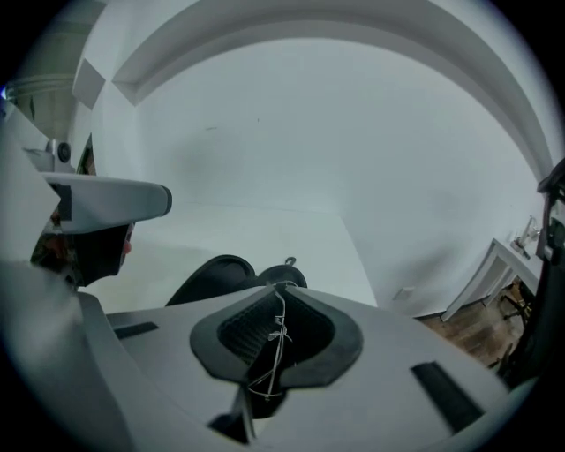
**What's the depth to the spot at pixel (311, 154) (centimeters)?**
I'd estimate 31 centimeters.

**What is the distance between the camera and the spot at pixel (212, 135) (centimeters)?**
32 centimeters, roughly.

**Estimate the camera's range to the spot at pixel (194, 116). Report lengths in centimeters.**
Roughly 30 centimeters.

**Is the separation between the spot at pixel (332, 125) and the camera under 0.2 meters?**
no

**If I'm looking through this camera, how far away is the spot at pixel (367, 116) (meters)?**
0.24 meters or so.

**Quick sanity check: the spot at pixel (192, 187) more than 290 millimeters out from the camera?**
yes

